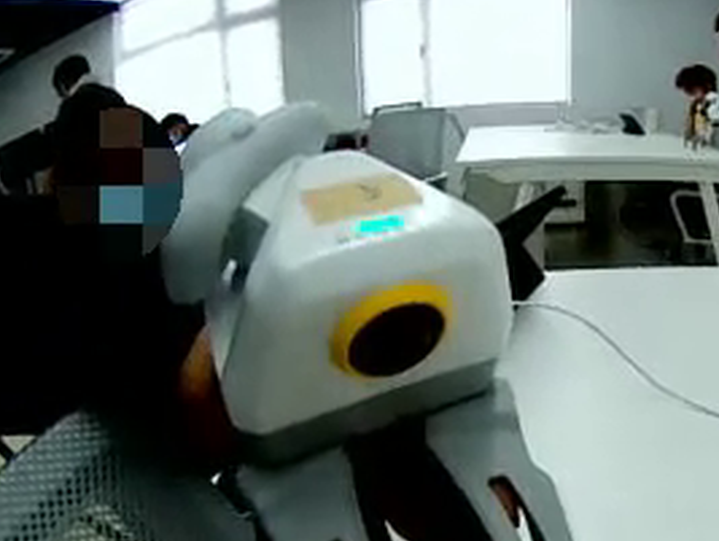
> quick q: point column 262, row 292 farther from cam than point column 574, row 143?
No
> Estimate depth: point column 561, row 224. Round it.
Roughly 3.9 metres
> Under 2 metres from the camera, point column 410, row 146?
No
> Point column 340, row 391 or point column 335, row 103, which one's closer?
Point column 340, row 391
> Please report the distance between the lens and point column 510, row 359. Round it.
Roughly 0.5 metres
